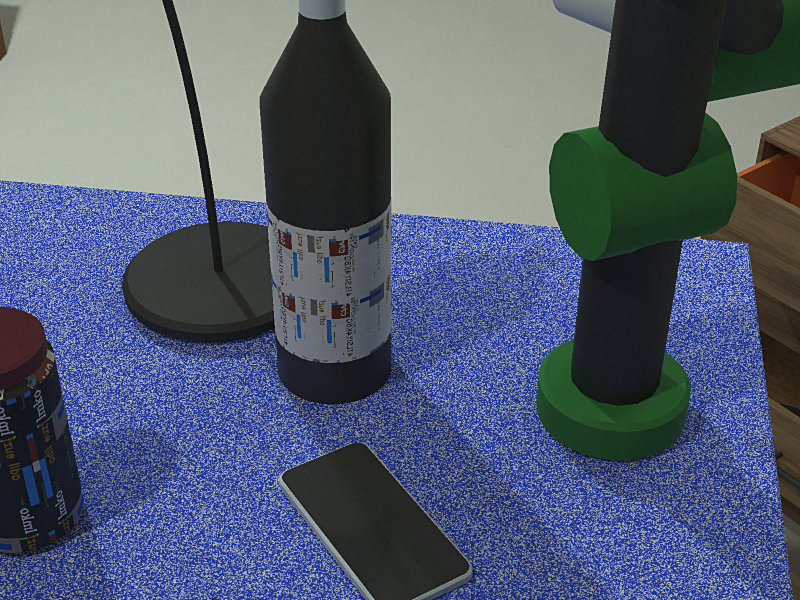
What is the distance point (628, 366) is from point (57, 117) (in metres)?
2.68

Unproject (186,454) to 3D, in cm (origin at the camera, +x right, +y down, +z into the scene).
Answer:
(-15.3, 11.0, 90.5)

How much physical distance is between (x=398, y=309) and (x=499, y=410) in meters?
0.15

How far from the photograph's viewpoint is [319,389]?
942 mm

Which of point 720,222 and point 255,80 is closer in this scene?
point 720,222

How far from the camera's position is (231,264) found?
3.497ft

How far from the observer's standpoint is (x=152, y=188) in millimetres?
3001

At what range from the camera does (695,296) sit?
1061 millimetres

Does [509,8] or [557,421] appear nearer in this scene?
[557,421]

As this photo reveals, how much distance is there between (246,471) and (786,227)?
945 millimetres

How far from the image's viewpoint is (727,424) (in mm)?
932

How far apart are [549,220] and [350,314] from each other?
6.675 ft

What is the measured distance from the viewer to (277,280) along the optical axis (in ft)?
2.98

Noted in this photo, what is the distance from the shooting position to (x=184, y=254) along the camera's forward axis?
1.08m

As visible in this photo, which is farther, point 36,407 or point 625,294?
point 625,294

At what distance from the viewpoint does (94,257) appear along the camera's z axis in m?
1.10

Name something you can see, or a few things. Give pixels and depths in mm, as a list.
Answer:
- phone (374,526): 838 mm

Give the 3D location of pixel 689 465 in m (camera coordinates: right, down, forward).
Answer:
(0.205, 0.117, 0.897)
